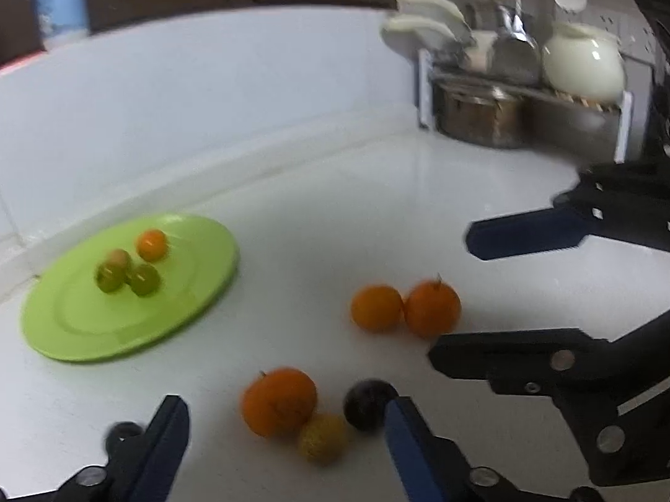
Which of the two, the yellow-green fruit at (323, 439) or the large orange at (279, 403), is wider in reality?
large orange
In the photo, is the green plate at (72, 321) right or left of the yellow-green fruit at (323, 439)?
left
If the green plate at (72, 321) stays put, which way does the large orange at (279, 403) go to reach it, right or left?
left
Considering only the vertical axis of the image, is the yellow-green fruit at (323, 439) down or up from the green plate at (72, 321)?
down
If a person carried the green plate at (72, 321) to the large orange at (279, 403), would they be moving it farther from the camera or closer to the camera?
closer
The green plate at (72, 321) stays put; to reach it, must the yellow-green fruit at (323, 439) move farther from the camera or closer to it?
farther
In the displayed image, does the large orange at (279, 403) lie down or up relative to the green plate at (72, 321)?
down
